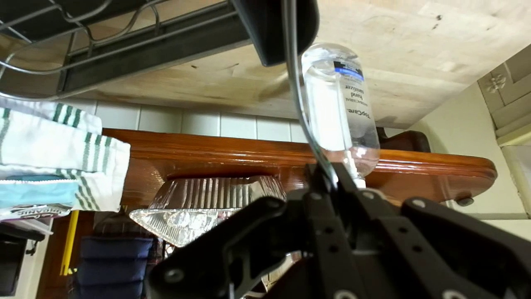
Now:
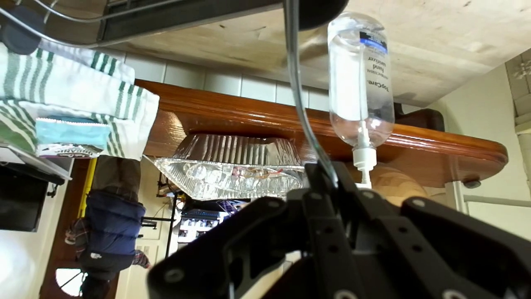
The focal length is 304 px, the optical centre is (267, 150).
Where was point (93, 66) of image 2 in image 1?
[55, 119]
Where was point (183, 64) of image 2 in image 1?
[158, 108]
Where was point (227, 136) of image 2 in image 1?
[207, 179]
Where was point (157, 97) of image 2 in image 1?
[127, 145]
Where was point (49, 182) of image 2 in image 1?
[28, 240]
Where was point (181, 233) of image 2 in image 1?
hidden
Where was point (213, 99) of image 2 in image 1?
[189, 142]
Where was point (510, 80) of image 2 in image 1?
[484, 95]
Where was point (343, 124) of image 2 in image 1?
[327, 156]
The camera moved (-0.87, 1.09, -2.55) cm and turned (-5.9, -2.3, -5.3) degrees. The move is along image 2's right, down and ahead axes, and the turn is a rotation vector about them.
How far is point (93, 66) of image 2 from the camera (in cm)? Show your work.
Match in image 1: (55, 119)
Lens distortion: small
Corrected for the turn = (55, 119) rotated by (5.9, 2.3, 5.3) degrees = (74, 69)
Parallax in x = 74 - 93 = -19 px
Pixels from centre = 74 - 267 = -193 px
Depth = (focal length * move right - pixels from centre * move ahead) / parallax = (304 * (-0.87) - (-193) * (-2.55)) / (-19) = (-264.48 - 492.15) / (-19) = -756.63 / (-19) = 39.8 cm
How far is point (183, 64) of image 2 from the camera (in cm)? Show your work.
Match in image 1: (158, 108)
Lens distortion: small
Corrected for the turn = (158, 108) rotated by (5.9, 2.3, 5.3) degrees = (175, 67)
Parallax in x = 175 - 183 = -8 px, too small to triangulate
Depth ~ 65.7 cm
